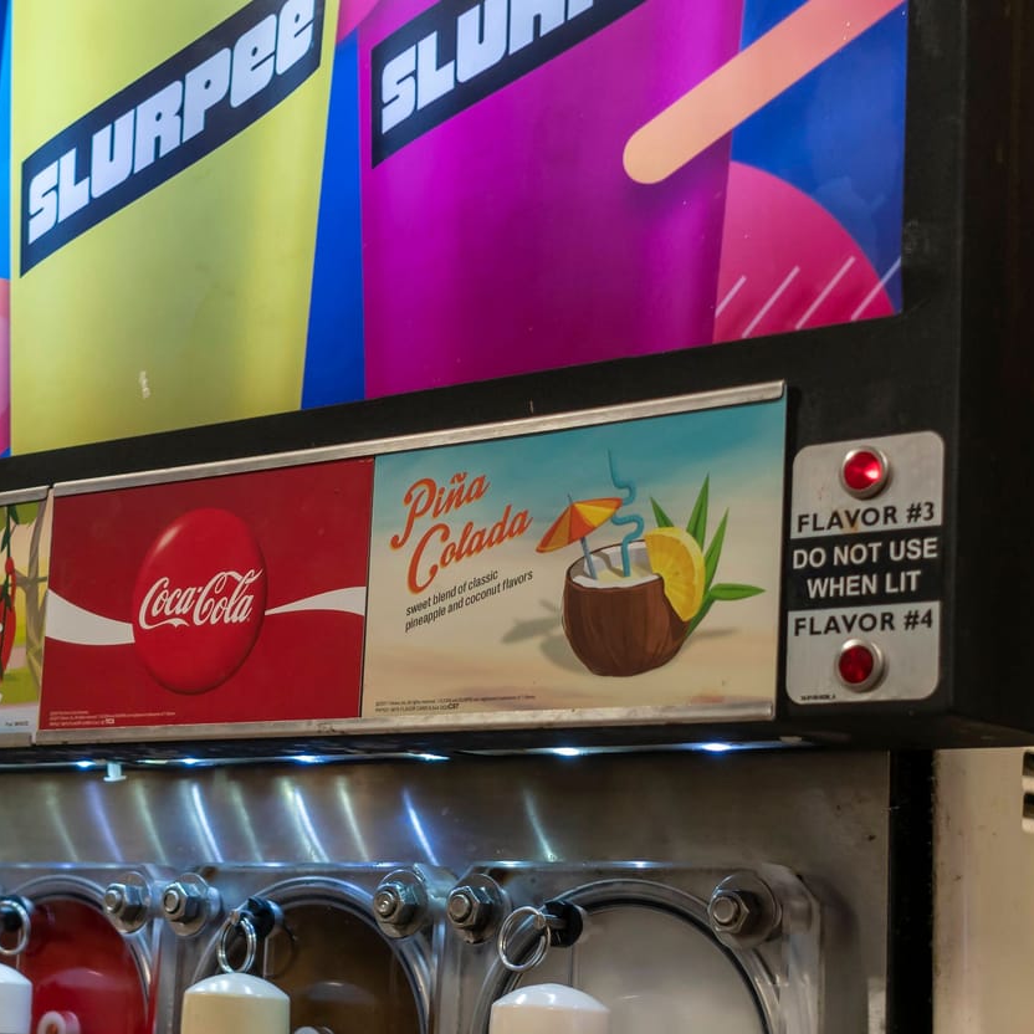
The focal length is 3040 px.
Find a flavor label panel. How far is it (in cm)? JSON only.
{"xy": [579, 572], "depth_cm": 131.7}
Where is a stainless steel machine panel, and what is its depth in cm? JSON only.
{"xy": [333, 820], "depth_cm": 147.7}
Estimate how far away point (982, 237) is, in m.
1.256
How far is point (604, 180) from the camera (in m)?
1.368
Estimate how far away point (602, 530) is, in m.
1.314
